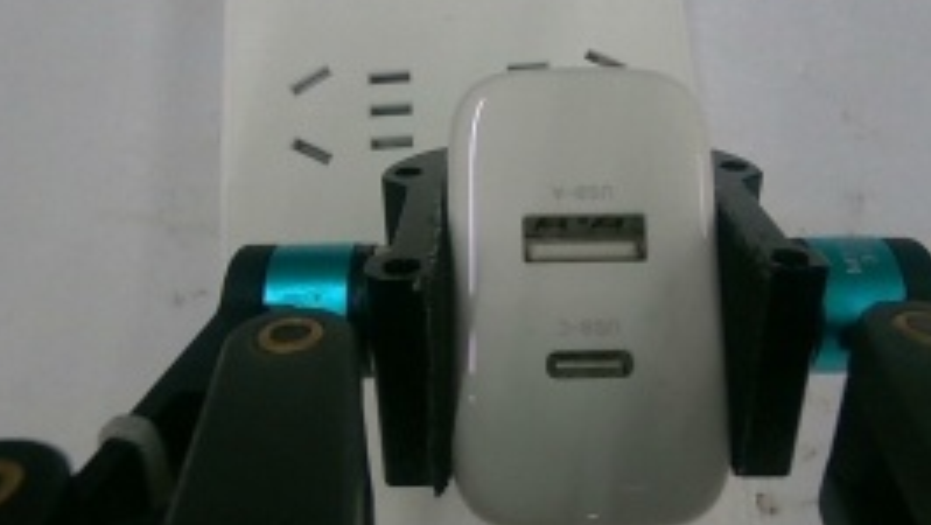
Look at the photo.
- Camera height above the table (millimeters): 155
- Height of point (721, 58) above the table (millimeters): 0
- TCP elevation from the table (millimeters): 44
